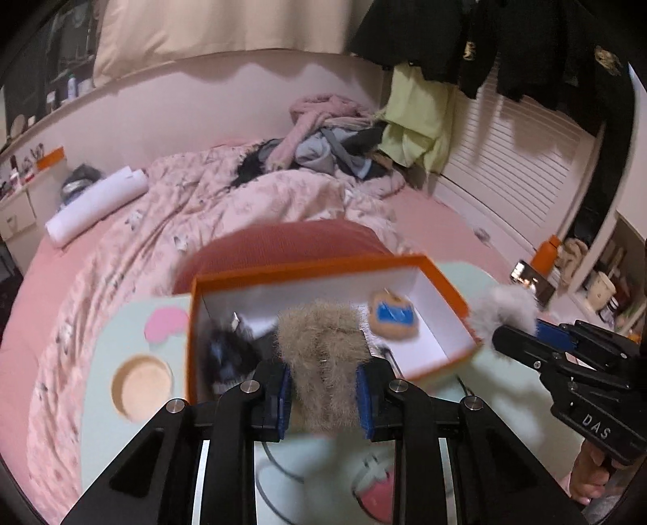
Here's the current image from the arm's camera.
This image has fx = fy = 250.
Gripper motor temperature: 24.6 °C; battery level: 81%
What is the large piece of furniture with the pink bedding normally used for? It is a bed, normally used for sleeping.
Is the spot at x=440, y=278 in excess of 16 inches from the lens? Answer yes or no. No.
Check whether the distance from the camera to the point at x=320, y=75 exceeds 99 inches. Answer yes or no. No.
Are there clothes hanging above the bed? Yes, dark clothes and a light green garment are hanging up there.
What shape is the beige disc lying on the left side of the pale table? It is round.
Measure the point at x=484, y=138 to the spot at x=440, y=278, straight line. About 33.9 inches.
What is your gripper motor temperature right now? 24.6 °C
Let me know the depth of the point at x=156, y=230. About 23.7 inches.
